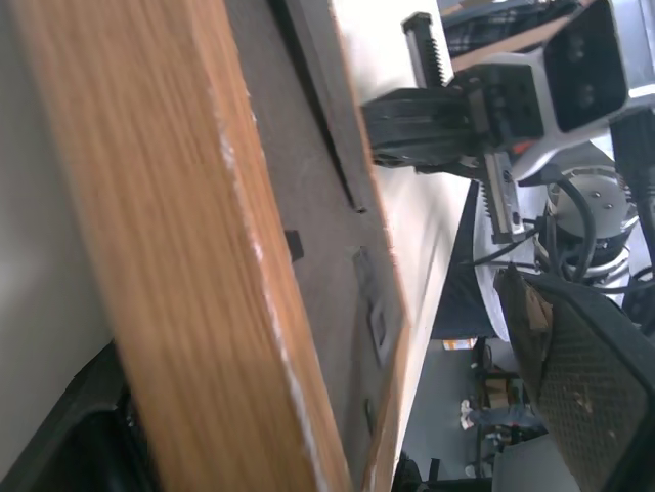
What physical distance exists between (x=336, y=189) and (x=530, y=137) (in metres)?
0.111

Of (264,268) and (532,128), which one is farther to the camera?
(532,128)

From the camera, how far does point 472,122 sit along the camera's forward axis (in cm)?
17.2

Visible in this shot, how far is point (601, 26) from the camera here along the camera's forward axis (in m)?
0.136

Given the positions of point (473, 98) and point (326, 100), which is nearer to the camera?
point (326, 100)

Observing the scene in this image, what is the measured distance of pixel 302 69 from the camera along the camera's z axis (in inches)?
3.55

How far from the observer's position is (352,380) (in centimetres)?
8.6

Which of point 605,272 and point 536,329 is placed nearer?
point 536,329

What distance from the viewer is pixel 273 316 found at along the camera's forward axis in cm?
5.1

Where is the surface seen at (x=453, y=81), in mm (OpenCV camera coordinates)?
(56, -74, 178)

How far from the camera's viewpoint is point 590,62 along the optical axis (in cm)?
14.5

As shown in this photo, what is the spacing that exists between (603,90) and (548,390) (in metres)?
0.119

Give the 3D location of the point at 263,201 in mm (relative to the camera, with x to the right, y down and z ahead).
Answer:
(-9, -6, 55)

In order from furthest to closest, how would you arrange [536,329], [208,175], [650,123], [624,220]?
1. [624,220]
2. [650,123]
3. [536,329]
4. [208,175]

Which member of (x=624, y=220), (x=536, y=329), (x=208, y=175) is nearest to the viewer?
(x=208, y=175)

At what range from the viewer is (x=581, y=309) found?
0.070 m

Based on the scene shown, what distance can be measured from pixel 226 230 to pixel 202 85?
0.71 inches

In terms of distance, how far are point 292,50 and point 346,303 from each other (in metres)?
0.056

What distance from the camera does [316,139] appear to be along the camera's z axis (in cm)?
9.1

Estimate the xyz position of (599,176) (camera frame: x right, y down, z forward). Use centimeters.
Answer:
(18.9, -4.9, 27.8)

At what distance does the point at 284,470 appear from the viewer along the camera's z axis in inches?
2.05

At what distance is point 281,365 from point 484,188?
0.161 meters

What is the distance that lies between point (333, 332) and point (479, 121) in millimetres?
131
